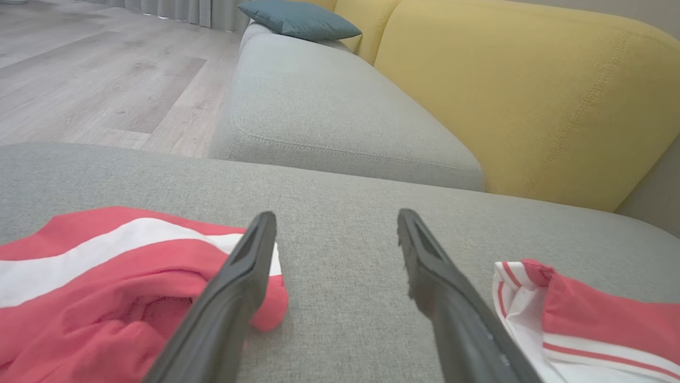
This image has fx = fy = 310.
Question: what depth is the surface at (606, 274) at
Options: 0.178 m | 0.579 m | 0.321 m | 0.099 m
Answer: 0.321 m

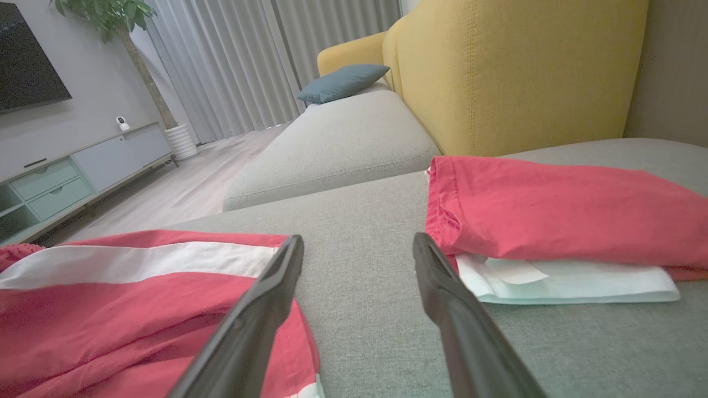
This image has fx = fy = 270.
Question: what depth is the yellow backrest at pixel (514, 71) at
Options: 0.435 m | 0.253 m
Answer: 0.435 m

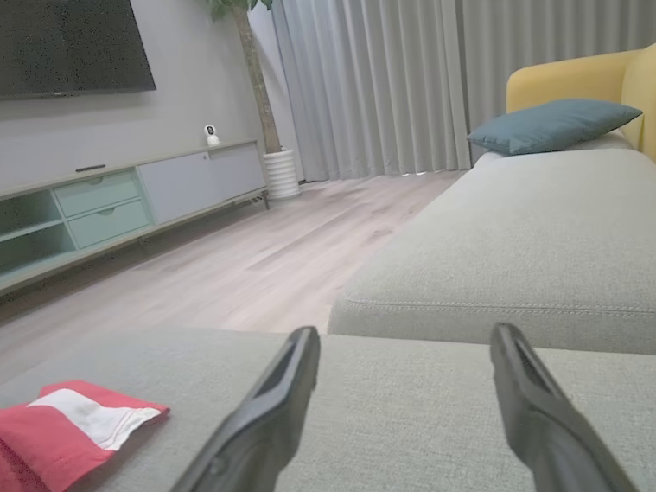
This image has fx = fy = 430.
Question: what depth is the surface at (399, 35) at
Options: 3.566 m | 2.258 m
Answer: 3.566 m

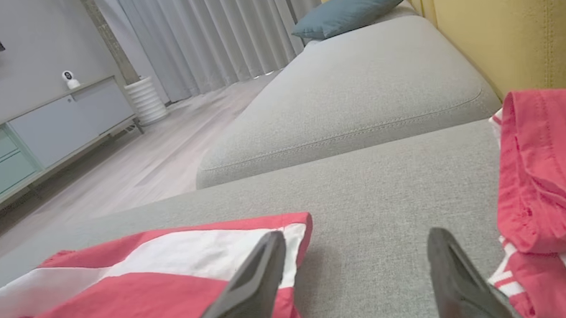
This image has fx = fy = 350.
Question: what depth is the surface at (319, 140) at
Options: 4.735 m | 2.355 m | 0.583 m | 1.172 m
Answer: 0.583 m

